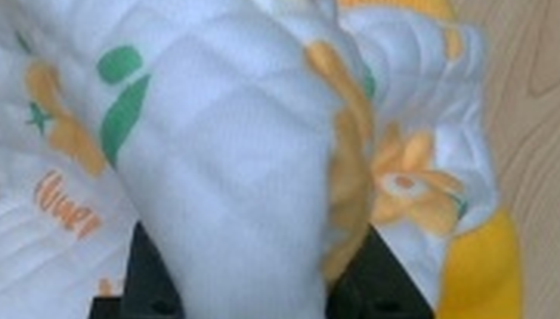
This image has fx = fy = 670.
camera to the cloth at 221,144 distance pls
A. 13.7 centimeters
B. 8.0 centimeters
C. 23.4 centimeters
B. 8.0 centimeters
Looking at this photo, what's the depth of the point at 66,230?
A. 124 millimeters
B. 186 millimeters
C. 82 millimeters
A. 124 millimeters
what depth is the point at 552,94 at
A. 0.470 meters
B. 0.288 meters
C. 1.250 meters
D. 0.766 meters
B. 0.288 meters
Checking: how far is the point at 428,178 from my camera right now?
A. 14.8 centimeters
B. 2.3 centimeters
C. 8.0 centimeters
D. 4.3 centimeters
A. 14.8 centimeters
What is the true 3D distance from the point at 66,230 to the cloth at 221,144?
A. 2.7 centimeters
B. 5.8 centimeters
B. 5.8 centimeters
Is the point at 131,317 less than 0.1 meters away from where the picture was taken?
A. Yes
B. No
A. Yes
